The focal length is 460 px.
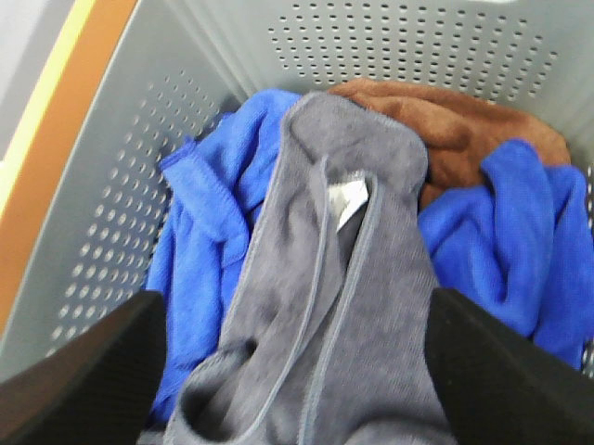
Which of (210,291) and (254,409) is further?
(210,291)

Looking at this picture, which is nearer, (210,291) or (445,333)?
(445,333)

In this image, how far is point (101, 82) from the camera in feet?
0.718

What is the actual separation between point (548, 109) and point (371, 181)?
137mm

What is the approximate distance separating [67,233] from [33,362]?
62 millimetres

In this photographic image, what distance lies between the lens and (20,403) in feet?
0.226

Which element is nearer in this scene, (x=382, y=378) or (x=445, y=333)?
(x=445, y=333)

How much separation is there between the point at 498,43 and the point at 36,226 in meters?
0.252

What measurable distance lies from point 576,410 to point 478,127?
0.261 metres

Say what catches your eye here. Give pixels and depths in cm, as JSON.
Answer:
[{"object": "brown cloth", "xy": [445, 130], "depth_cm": 30.4}, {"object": "grey perforated basket", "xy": [139, 175], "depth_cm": 25.8}, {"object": "greyish-lavender towel", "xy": [334, 306], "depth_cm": 22.1}]

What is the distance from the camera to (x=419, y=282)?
0.739ft

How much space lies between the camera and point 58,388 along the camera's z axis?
0.241 feet

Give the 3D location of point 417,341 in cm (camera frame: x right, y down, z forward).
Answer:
(5.8, 6.6, 21.7)

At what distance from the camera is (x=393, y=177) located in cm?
25.3

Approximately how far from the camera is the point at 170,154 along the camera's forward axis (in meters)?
0.280

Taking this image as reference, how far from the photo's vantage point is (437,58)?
0.285 meters

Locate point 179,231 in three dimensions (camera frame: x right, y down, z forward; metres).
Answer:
(-0.070, 0.018, 0.276)

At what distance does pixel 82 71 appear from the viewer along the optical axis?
208mm
